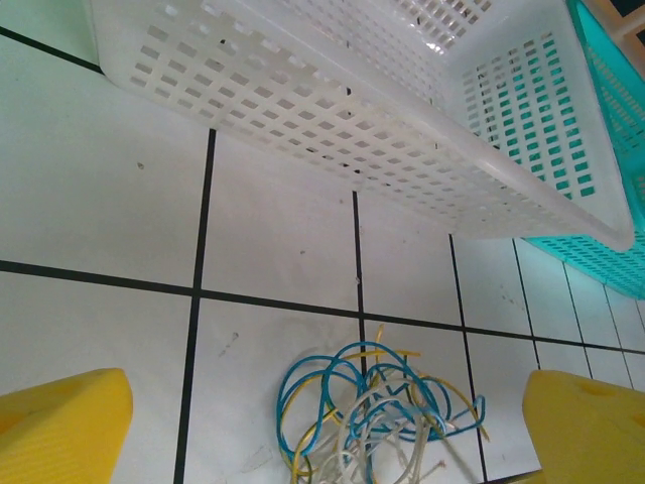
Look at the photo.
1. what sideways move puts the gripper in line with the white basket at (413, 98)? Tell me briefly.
1.2 inches right, approximately.
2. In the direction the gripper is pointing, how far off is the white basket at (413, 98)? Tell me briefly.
3.0 inches.
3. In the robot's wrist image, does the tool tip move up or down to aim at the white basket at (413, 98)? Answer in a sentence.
Go up to aim at the white basket at (413, 98).
